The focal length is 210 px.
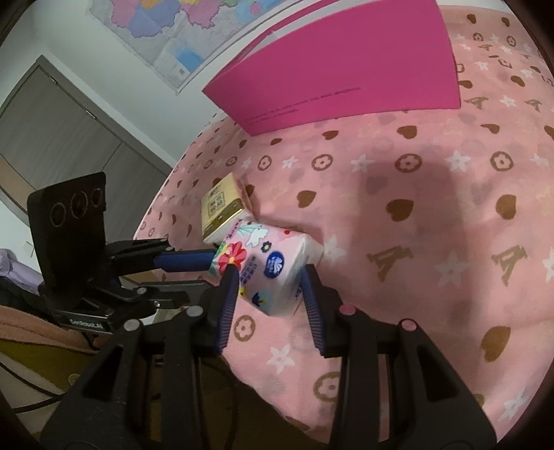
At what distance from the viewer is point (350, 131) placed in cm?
18.1

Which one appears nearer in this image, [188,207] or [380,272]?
[380,272]

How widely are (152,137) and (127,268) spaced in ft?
4.491

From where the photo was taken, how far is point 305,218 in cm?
16.3

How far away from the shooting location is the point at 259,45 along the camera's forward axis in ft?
0.986

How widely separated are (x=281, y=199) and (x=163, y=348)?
15.4 centimetres

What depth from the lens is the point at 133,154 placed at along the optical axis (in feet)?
3.917

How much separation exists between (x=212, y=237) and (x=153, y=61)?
2.540 feet

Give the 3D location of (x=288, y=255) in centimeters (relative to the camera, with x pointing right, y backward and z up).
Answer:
(1.1, -11.8, -2.1)

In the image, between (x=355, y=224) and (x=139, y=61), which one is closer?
(x=355, y=224)

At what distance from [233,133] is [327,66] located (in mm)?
251

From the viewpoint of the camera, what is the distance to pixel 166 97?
0.735 m

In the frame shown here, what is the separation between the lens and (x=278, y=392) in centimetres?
9.9

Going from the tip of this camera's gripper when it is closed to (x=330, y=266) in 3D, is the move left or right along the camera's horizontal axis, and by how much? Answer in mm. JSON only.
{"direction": "right", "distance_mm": 37}

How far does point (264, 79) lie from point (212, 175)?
0.169 metres

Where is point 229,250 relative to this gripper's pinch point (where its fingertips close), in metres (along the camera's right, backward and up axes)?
(-0.029, -0.020, 0.013)

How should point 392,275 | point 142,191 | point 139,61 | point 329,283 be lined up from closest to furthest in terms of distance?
point 392,275
point 329,283
point 139,61
point 142,191

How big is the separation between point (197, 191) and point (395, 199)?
0.280 metres

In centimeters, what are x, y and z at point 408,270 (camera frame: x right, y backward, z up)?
(7.5, -9.4, -2.8)

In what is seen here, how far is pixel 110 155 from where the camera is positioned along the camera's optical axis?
108.1cm

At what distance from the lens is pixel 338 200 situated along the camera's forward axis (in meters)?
0.151

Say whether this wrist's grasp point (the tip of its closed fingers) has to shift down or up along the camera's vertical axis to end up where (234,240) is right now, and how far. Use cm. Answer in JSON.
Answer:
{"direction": "up", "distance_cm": 2.0}

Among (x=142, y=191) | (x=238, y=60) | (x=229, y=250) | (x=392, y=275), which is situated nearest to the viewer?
(x=392, y=275)

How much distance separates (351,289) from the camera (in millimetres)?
110

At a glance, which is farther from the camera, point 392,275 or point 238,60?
point 238,60

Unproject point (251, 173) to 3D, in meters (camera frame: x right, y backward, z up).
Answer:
(-0.021, -0.249, 0.052)

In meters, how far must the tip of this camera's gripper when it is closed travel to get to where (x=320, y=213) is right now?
0.060
